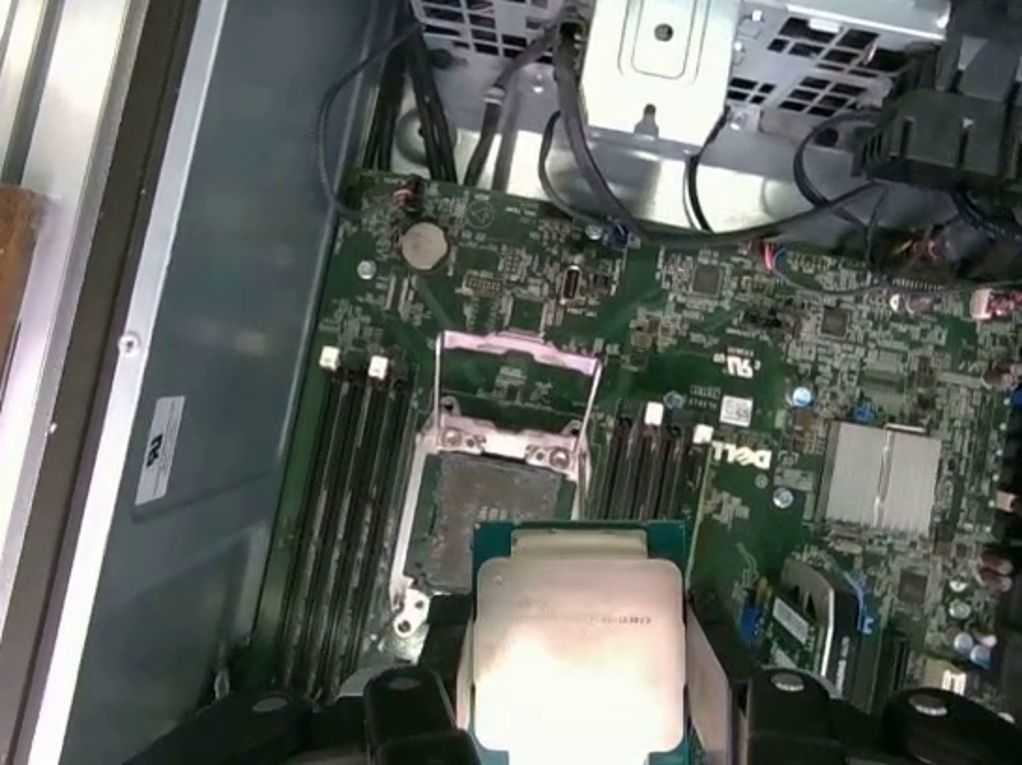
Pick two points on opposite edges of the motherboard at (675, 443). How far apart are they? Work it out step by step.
Actual size ≈ 30.4 cm
Opposite edges: (293, 435), (999, 450)
Apparent size = sqrt((999 - 293)^2 + (450 - 435)^2) = 706 px
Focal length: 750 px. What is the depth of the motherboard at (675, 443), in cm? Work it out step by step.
Distance from the camera = focal length * actual size / apparent size = 750 * 30.4 / 706 = 32.3 cm
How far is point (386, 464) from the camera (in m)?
0.316
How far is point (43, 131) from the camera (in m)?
0.351
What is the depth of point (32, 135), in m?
0.350
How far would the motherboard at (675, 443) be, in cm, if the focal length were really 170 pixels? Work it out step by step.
Distance from the camera = focal length * actual size / apparent size = 170 * 30.4 / 706 = 7.3 cm
